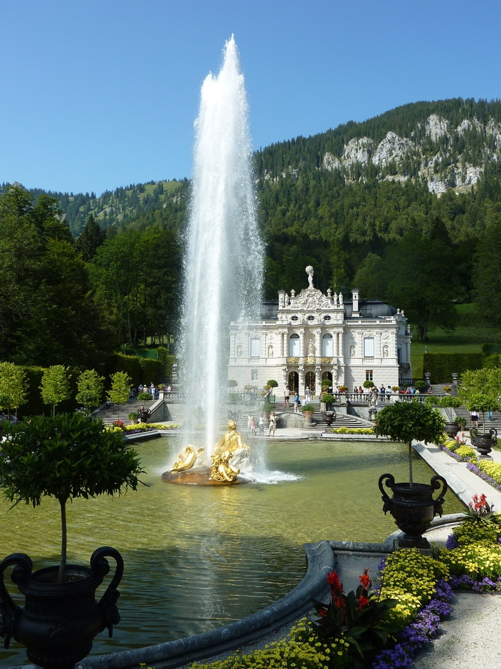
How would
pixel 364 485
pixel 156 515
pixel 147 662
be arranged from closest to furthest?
pixel 147 662 → pixel 156 515 → pixel 364 485

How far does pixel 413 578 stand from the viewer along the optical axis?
26.1 ft

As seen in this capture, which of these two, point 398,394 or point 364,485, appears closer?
point 364,485

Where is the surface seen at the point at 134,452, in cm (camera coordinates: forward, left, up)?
(622, 135, -137)

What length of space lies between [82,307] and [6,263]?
8.88 m

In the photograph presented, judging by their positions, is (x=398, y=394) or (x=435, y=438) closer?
(x=435, y=438)

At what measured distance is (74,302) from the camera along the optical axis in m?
48.7

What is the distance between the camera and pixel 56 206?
188 feet

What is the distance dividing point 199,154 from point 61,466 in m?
20.4

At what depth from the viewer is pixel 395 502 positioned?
9375 mm

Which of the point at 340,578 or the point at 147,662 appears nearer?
the point at 147,662

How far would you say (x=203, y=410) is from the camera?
22.3 m

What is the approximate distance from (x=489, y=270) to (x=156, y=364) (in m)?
44.3

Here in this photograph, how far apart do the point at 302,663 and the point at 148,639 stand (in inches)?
103

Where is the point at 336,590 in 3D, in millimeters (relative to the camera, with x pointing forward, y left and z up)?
(6422, -1032, -3053)

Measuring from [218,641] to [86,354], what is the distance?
43.8 metres

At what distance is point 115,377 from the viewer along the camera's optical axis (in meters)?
42.7

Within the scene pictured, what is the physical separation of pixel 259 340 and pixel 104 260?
94.0 feet

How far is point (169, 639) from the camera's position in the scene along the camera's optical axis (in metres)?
7.27

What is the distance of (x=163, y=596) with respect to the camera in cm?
880

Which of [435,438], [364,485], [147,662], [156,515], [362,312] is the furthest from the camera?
[362,312]

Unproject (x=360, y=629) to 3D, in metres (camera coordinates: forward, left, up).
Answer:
(6.24, -1.28, -3.43)

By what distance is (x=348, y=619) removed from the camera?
252 inches
